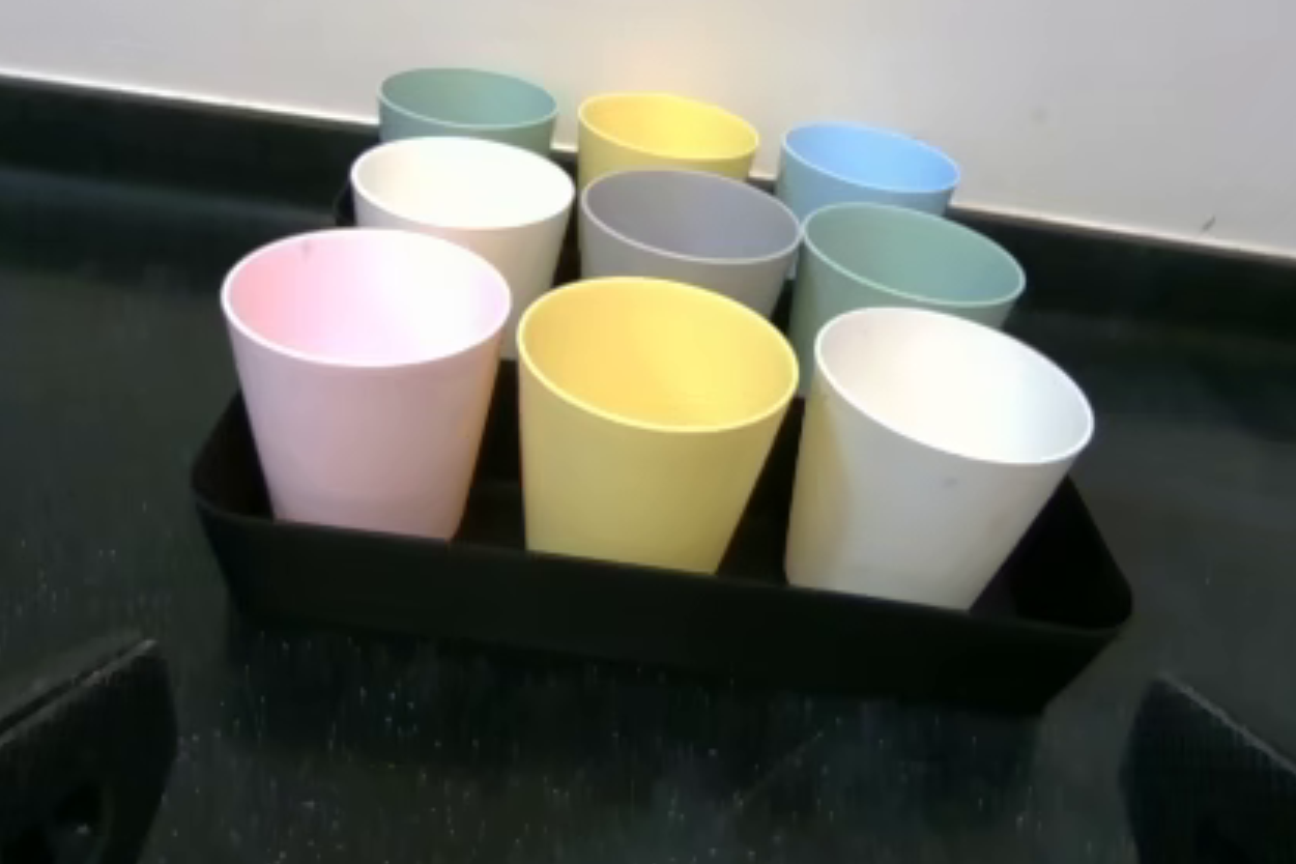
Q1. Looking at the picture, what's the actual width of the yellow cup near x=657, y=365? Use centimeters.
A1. 6.9 centimetres

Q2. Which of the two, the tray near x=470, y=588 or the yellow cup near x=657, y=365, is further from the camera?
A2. The yellow cup

